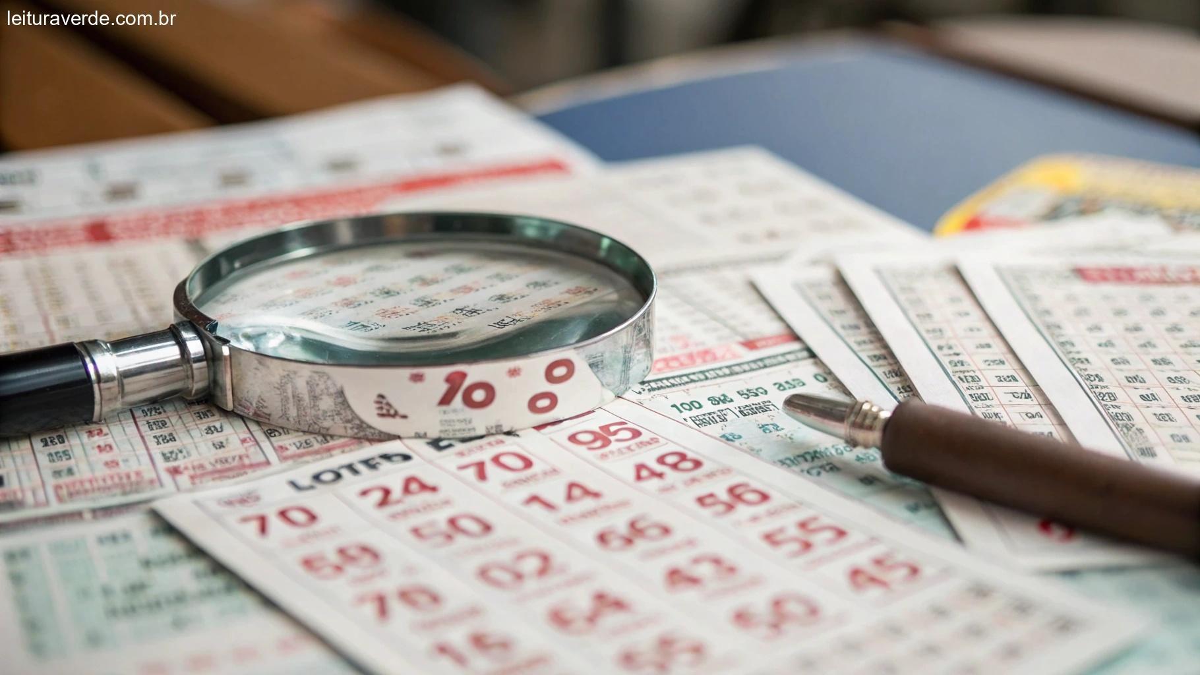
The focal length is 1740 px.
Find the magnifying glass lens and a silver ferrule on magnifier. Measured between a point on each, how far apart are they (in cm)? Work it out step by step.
Magnifying glass lens: pixel (417, 304), depth ~ 29.2 cm
Silver ferrule on magnifier: pixel (146, 368), depth ~ 27.3 cm
Gap across the image ~ 4.2 cm
Depth gap = 29.2 - 27.3 = 1.9 cm
Distance = sqrt(gap across the image**2 + depth gap**2) = sqrt(4.2**2 + 1.9**2) = 4.6 cm
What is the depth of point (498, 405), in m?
0.270
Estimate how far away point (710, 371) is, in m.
0.299
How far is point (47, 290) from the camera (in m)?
0.332
